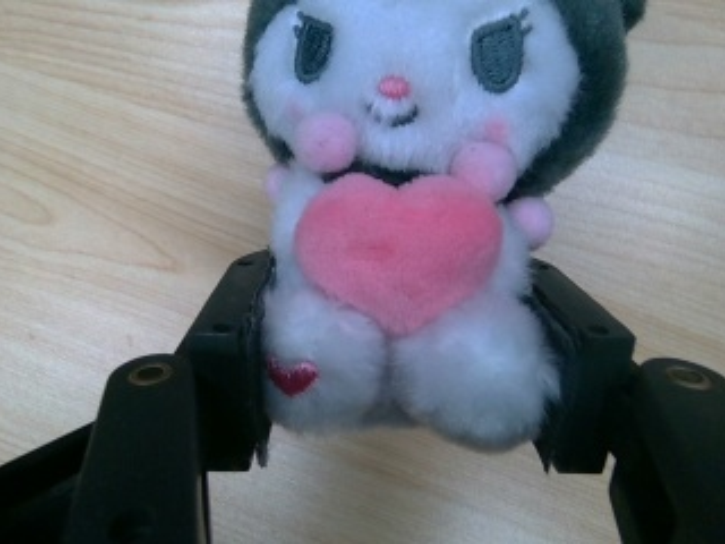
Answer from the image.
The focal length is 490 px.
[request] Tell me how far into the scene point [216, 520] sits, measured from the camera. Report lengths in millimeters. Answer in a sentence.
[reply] The camera is separated from point [216, 520] by 156 millimeters.
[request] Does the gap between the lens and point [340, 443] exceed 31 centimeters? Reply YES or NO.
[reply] NO
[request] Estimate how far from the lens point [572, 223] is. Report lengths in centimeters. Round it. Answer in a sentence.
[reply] The distance from the camera to point [572, 223] is 16 centimeters.
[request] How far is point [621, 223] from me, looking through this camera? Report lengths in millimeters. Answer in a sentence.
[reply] In this image, the depth of point [621, 223] is roughly 163 millimeters.
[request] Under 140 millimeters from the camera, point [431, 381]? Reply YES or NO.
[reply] YES
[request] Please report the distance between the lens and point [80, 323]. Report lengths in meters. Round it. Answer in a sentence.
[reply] Point [80, 323] sits 0.16 meters from the camera.
